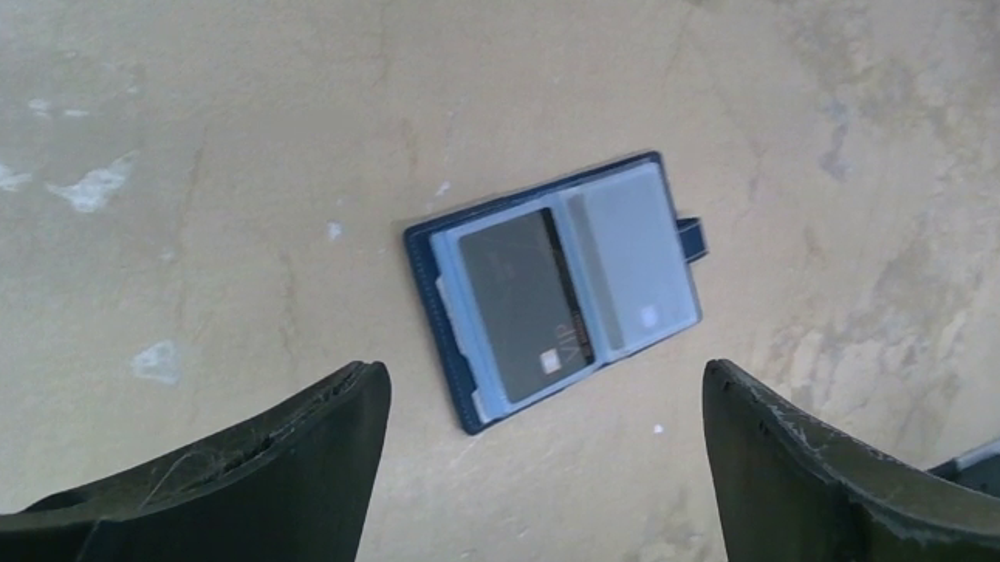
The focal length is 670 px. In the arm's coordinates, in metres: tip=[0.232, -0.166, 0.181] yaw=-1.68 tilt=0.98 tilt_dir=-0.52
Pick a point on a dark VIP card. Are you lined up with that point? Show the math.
Dark VIP card: at (516, 263)
Spot straight below the gripper: (361, 332)
Error right in the image ~ 0.071 m
Error up in the image ~ 0.031 m
Image right, in the arm's axes = (cos(yaw), sin(yaw)) = (cos(-1.68), sin(-1.68)) = (-0.109, -0.994)
Image up, in the arm's axes = (-sin(yaw), cos(yaw)) = (0.994, -0.109)
Move = error right * image right + error up * image up = 0.071 * (-0.109, -0.994) + 0.031 * (0.994, -0.109) = (0.023, -0.074) m
Target = tip + move = (0.232, -0.166) + (0.023, -0.074) = (0.255, -0.240) m
Distance to move = sqrt(0.023**2 + (-0.074)**2) = 0.077 m
Lined up (within 0.02 m)? 0.077 >= 0.02, so no
